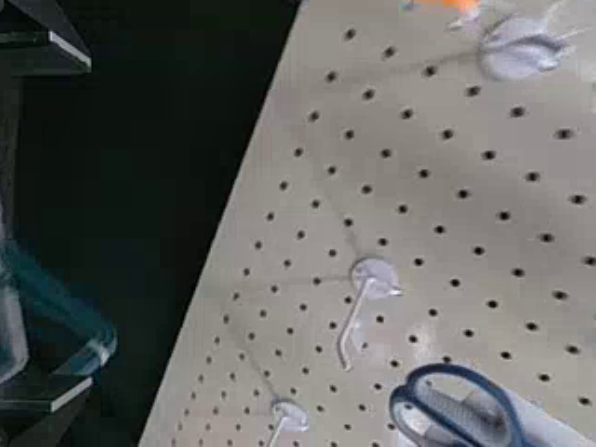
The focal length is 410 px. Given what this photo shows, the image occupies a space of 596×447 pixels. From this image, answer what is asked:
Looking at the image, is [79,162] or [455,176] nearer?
[455,176]

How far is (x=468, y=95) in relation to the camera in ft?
0.82

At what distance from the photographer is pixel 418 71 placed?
257 mm

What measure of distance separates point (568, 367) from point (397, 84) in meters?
0.23

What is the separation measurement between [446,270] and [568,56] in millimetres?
148

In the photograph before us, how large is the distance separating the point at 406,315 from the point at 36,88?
0.41 meters

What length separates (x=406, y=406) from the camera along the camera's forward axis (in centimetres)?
29.9

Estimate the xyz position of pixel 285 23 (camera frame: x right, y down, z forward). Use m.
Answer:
(-0.009, -0.142, 0.287)

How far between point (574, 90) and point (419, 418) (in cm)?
23.6

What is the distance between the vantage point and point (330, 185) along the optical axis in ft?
0.98

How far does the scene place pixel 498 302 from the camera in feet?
0.92

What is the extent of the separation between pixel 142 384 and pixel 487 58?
0.48m

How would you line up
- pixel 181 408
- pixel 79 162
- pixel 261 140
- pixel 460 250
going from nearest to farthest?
pixel 460 250 < pixel 261 140 < pixel 79 162 < pixel 181 408

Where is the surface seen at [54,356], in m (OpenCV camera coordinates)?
(-0.314, 0.172, 0.509)

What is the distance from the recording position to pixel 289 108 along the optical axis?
29.4 cm

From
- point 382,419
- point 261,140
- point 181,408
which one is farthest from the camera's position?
point 181,408

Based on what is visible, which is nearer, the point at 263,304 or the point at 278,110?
the point at 278,110

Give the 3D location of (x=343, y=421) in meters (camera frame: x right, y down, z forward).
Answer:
(0.041, 0.179, 0.362)

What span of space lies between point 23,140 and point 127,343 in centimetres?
25.0

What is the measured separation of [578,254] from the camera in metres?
0.26

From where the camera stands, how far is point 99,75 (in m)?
0.36

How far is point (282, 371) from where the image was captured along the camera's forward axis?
371mm
